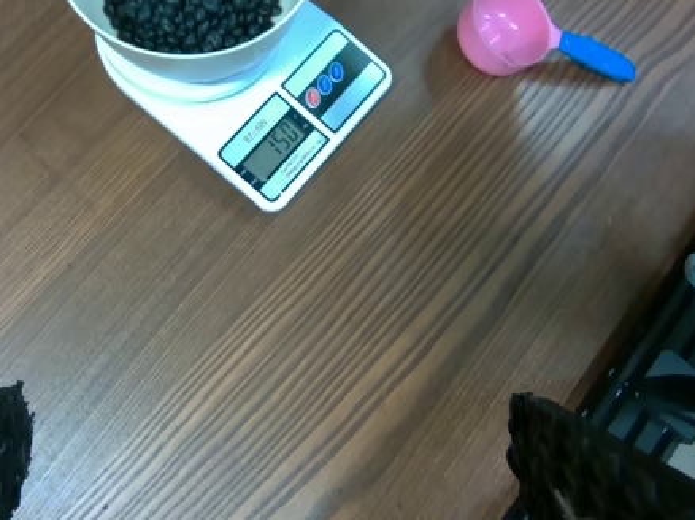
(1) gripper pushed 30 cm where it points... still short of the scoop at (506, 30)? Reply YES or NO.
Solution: YES.
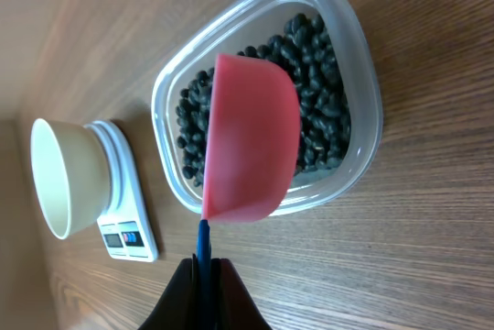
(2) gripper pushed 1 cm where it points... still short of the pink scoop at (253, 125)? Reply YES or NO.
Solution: YES.
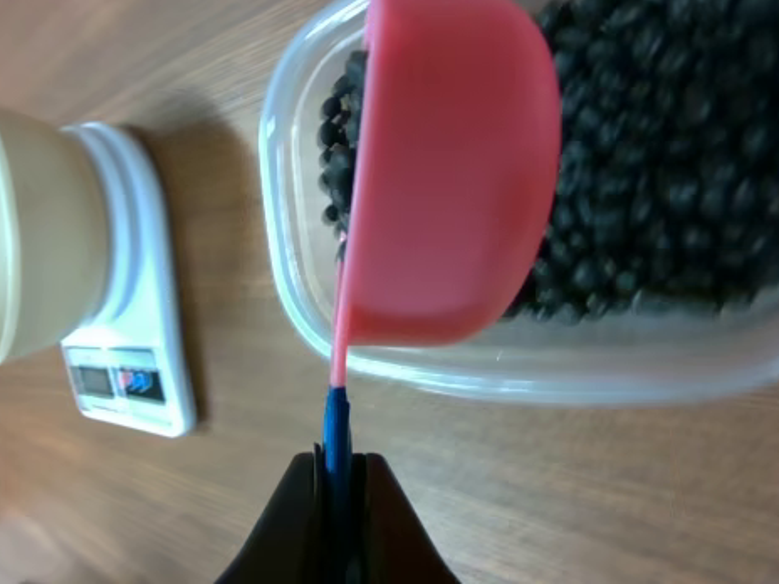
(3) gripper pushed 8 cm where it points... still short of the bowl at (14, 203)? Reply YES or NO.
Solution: YES.
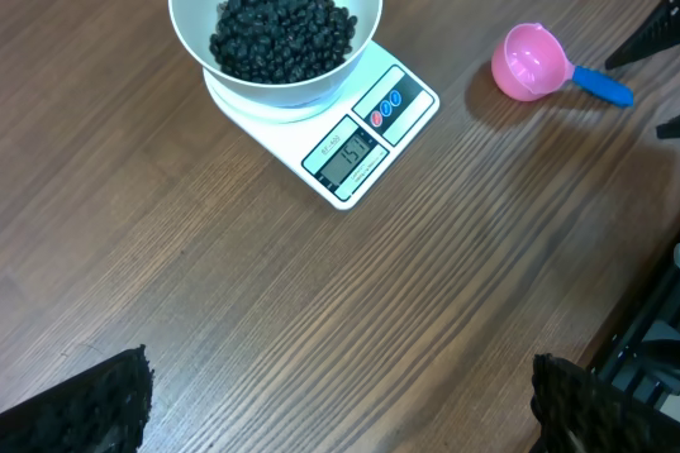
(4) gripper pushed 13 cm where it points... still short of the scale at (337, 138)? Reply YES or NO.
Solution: YES.
